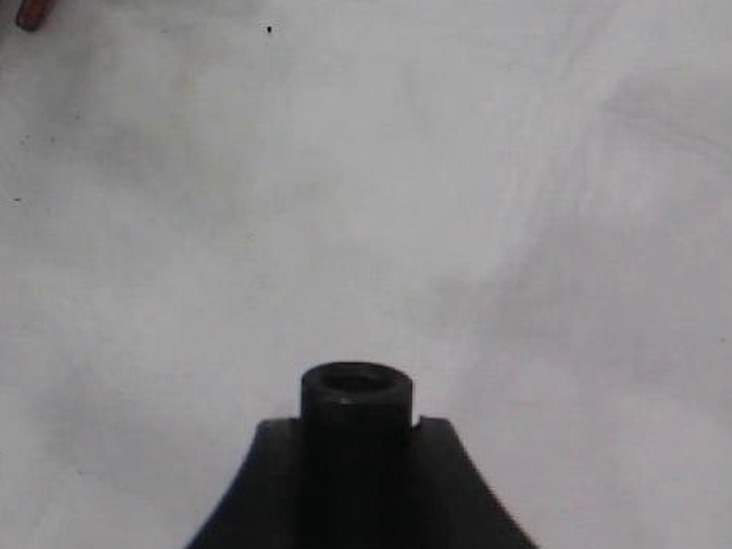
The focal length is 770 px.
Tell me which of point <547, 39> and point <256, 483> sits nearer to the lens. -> point <256, 483>
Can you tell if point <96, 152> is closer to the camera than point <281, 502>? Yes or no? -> no
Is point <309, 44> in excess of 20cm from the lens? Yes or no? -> yes
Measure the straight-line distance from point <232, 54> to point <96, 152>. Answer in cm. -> 7.4cm
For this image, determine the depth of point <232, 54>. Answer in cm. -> 33.9cm
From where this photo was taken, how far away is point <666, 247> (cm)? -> 34.7cm
